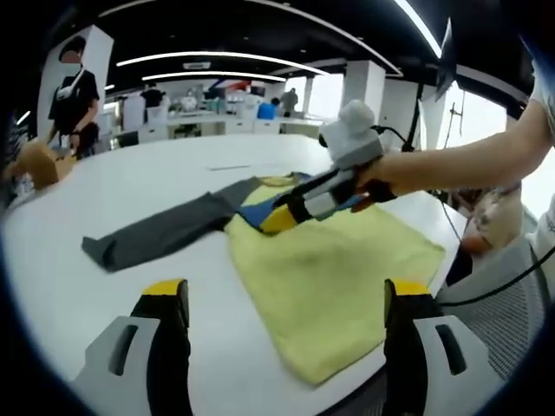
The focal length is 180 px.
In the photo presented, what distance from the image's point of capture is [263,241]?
27.0 centimetres

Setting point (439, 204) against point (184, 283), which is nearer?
point (184, 283)

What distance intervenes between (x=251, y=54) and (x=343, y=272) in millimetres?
5740

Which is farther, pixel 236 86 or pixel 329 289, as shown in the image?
pixel 236 86

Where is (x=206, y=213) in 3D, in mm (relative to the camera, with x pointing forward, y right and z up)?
(309, -141, -16)

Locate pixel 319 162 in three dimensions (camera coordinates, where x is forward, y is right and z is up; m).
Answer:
(0.698, 0.133, 0.164)

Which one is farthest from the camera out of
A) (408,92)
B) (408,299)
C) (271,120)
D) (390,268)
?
(408,92)

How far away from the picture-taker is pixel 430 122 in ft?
10.203

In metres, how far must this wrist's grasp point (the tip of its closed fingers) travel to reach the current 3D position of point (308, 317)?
0.087

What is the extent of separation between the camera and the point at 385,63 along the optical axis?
9.994 feet

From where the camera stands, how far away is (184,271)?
198mm

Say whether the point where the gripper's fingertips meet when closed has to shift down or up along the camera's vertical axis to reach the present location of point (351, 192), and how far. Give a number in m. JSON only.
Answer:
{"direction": "up", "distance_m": 0.064}

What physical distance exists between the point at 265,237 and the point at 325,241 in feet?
0.311

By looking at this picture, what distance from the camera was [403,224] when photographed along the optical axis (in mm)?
359

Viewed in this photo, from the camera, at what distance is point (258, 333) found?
14.8 centimetres

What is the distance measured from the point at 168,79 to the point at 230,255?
23.044ft

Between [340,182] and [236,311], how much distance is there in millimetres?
185

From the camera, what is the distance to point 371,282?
21.5cm

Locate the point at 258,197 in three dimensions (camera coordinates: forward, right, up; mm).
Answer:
(384, -56, 16)

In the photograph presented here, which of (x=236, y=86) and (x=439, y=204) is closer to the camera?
(x=439, y=204)

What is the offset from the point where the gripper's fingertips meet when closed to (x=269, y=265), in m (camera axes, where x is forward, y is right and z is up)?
(0.106, -0.018, -0.029)

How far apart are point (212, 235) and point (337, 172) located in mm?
208

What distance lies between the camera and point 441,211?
1.503ft

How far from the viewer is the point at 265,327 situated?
0.155m

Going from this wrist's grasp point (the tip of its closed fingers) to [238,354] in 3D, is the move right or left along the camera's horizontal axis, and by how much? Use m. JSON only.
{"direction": "left", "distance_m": 0.040}

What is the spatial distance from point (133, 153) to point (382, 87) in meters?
5.217

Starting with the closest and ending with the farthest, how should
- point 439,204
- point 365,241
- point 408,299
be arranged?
point 408,299, point 365,241, point 439,204
